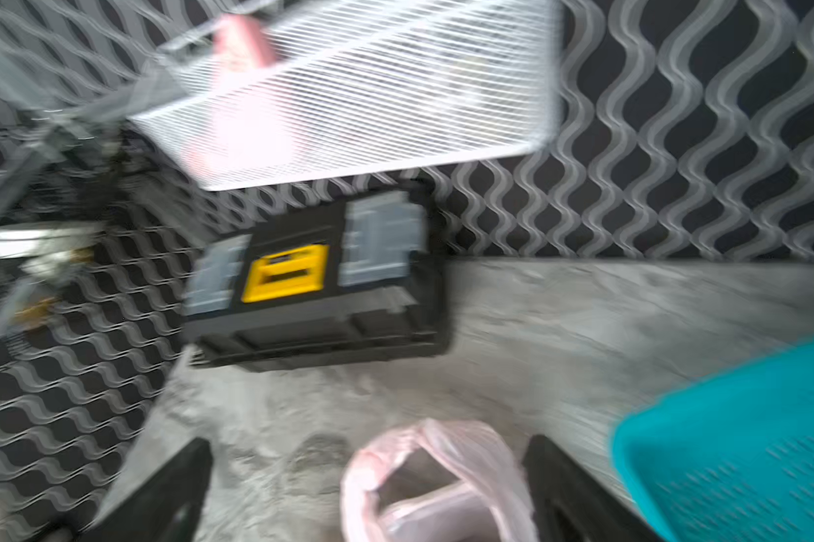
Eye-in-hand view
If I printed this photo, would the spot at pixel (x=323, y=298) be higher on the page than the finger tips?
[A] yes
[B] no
A
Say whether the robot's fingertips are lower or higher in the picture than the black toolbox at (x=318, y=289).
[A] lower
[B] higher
A
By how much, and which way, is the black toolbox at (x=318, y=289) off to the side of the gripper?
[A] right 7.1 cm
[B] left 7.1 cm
B
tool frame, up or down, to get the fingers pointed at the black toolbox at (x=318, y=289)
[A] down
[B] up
A
